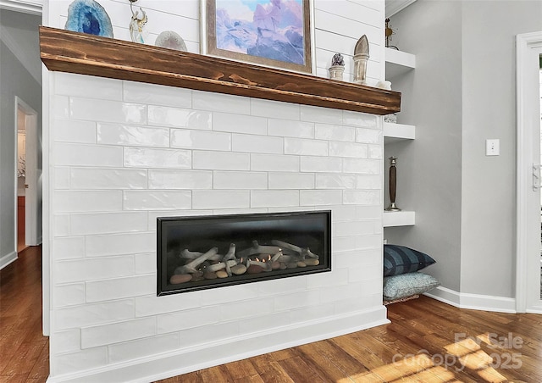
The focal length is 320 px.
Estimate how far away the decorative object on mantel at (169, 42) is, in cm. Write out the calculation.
Endpoints: (154, 43), (187, 49)
Physical size ≈ 15.6 cm
Size in the image = √((187 - 154)² + (49 - 43)²) = 34 px
Distance = focal length · physical size / size in the image = 320 · 15.6 / 34 = 146.8 cm
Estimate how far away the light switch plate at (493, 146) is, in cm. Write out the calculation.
Endpoints: (492, 138), (492, 156)
Physical size ≈ 12.4 cm
Size in the image = 156 - 138 = 18 px
Distance = focal length · physical size / size in the image = 320 · 12.4 / 18 = 220.4 cm
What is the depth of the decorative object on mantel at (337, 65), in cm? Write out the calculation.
Endpoints: (339, 53), (335, 79)
Physical size ≈ 16.2 cm
Size in the image = √((339 - 335)² + (79 - 53)²) = 26 px
Distance = focal length · physical size / size in the image = 320 · 16.2 / 26 = 199.4 cm
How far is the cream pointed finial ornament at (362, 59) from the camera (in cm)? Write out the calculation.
Endpoints: (362, 35), (362, 83)
Physical size ≈ 30.0 cm
Size in the image = 83 - 35 = 48 px
Distance = focal length · physical size / size in the image = 320 · 30.0 / 48 = 200.0 cm
